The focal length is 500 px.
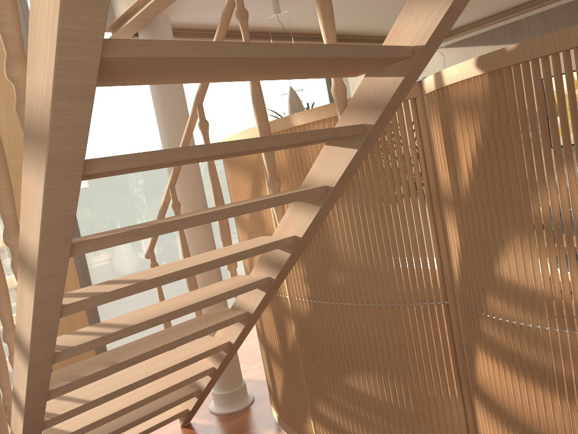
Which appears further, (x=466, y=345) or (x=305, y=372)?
(x=305, y=372)

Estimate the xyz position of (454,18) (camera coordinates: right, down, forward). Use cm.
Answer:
(43, -51, 130)

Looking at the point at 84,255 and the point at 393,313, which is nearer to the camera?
the point at 393,313

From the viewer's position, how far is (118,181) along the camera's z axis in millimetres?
4583

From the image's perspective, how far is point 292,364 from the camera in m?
2.37

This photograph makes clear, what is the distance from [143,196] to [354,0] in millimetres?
2583

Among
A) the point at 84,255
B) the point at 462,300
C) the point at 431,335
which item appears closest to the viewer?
the point at 462,300

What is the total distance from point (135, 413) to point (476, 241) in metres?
1.98

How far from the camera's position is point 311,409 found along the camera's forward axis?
2.30m

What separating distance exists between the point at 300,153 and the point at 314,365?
0.94m

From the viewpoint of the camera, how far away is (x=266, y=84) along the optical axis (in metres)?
5.74

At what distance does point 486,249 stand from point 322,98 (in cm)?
504

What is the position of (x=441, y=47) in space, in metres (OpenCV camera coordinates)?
(1.58, -1.75, 5.17)

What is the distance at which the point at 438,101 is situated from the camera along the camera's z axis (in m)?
1.60

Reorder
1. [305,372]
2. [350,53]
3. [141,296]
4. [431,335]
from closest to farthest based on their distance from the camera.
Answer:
[350,53], [431,335], [305,372], [141,296]

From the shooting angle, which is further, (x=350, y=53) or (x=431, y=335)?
(x=431, y=335)

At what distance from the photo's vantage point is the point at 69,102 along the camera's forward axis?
825 millimetres

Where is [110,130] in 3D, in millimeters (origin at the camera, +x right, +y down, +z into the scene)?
(-1625, -783, 4554)

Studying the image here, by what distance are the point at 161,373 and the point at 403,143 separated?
1.41 m

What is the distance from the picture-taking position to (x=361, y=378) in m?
2.02

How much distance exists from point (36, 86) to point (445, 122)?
1.18 metres

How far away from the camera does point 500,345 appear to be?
1550mm

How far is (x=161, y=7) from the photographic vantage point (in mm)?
2667
